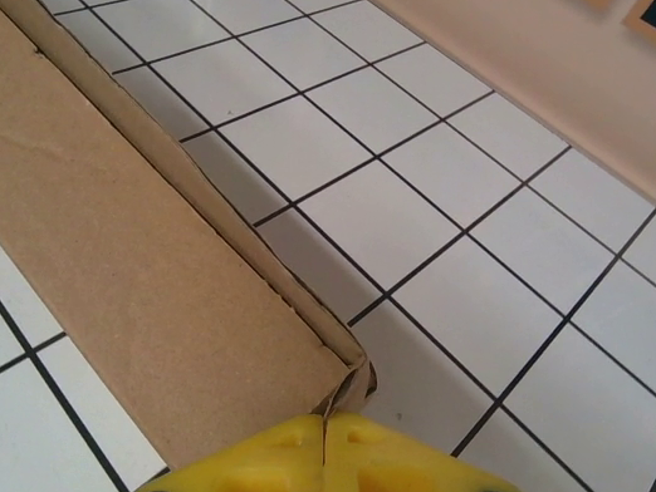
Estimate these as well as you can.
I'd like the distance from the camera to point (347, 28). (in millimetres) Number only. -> 555
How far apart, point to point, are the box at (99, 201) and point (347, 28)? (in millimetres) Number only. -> 463
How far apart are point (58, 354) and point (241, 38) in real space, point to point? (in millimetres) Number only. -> 358
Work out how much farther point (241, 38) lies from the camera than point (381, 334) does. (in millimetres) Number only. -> 169
